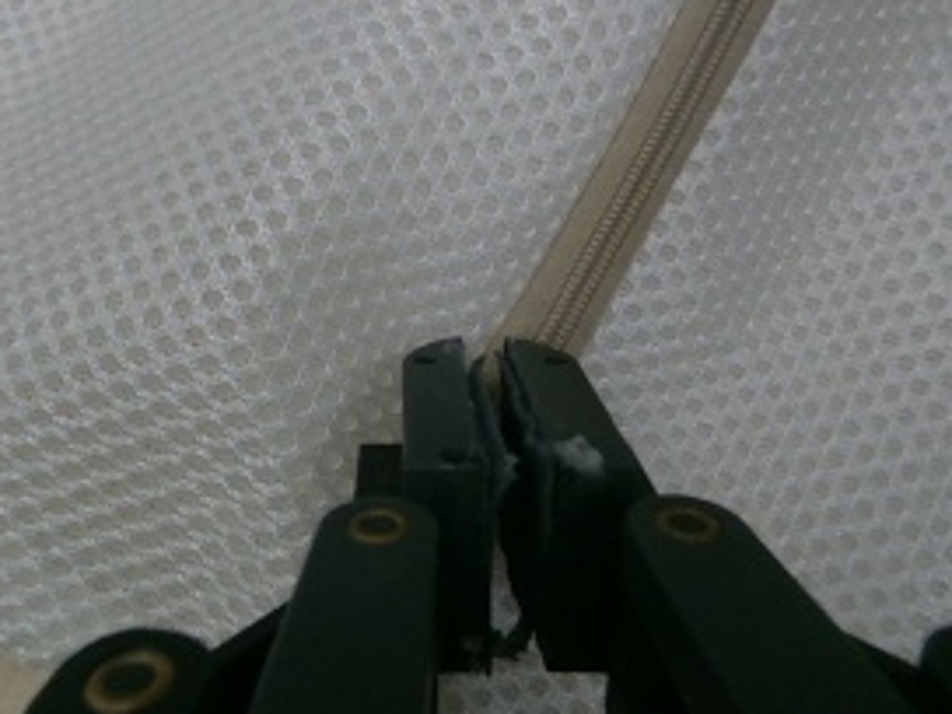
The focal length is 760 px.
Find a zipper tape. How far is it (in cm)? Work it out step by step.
Position in the image: (663, 159)
Edges: (624, 123), (688, 159)
Apparent span = sqrt((688 - 624)^2 + (159 - 123)^2) = 73 px
True span: about 1.1 cm
Distance from the camera = focal length * true span / apparent span = 760 * 1.1 / 73 = 11.5 cm
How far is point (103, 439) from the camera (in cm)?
10.2
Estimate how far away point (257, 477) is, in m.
0.104
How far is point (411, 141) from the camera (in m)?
0.108
